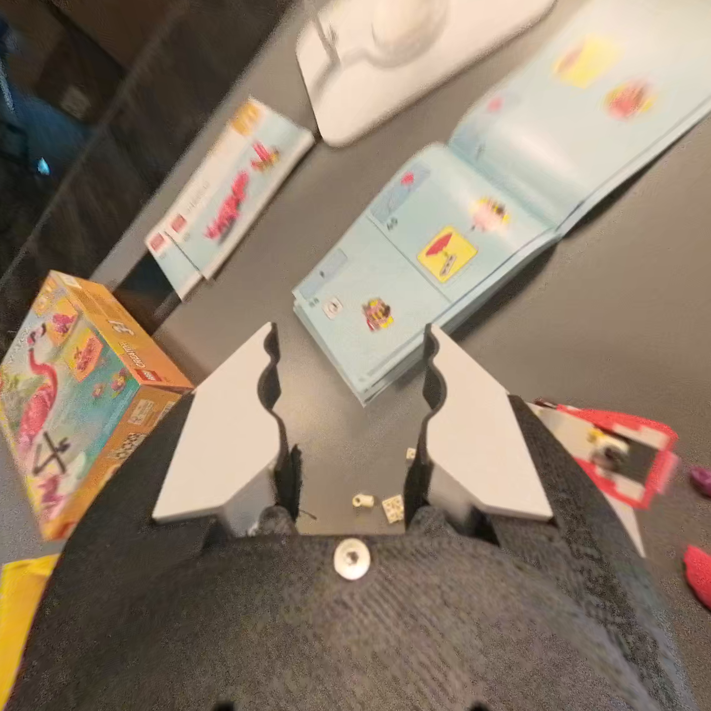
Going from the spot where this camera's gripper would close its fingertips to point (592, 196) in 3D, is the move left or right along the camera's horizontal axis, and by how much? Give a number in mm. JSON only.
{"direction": "right", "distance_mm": 163}

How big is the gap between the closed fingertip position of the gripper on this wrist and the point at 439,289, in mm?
113

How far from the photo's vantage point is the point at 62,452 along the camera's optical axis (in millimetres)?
311

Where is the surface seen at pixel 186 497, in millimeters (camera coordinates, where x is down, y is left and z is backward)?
(30, 36, -63)

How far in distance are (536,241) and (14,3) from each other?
10.017 ft

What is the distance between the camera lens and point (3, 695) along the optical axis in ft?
0.78

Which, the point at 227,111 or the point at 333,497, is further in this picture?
the point at 227,111

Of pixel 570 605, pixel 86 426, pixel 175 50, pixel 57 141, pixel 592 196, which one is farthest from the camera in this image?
pixel 57 141

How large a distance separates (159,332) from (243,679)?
419 millimetres

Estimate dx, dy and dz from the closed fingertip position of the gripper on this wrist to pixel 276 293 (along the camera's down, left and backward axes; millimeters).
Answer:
(-51, 84, -163)

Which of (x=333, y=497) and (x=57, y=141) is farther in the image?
(x=57, y=141)

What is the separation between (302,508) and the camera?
267 millimetres

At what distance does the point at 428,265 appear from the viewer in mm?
241

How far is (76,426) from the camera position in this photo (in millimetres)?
310

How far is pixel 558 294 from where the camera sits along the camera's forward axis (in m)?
0.21

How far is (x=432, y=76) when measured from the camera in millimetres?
271

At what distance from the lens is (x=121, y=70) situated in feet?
6.28

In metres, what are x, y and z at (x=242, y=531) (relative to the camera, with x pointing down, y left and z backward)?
(0.039, 0.025, -0.066)

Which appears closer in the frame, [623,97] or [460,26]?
[623,97]

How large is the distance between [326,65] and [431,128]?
0.16 meters

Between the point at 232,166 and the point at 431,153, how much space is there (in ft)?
0.82

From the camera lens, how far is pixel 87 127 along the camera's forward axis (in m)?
2.06

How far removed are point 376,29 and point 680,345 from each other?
0.38 meters

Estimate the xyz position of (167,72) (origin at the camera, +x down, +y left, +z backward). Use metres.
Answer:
(-1.673, 1.113, -1.763)

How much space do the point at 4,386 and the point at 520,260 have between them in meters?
0.60

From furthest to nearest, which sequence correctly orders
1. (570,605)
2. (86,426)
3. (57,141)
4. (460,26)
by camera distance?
(57,141), (86,426), (460,26), (570,605)

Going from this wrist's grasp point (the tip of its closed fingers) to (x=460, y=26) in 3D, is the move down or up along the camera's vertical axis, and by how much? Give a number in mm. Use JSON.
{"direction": "up", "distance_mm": 278}
